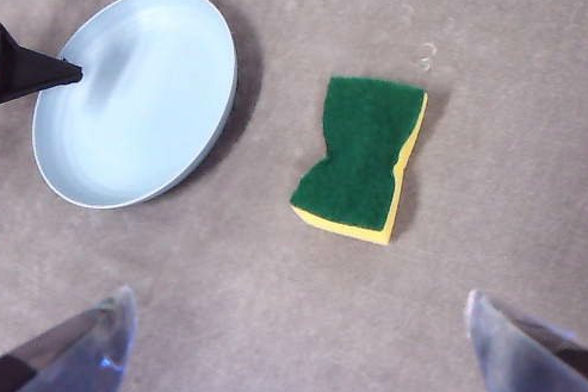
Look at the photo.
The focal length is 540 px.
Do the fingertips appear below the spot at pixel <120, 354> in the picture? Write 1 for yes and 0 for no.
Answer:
0.
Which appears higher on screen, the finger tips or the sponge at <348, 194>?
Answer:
The sponge at <348, 194> is higher in the image.
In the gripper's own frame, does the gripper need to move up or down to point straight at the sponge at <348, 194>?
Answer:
For pointing at the sponge at <348, 194>, the required vertical shift in the tool frame is down.
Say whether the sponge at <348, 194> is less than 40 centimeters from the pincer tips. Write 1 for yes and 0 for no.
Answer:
1
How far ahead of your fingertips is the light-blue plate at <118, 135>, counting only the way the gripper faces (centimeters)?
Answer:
33.5 centimeters.
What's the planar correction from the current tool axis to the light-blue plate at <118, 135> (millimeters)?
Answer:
It's 158 millimeters left and 41 millimeters down in the gripper's frame.
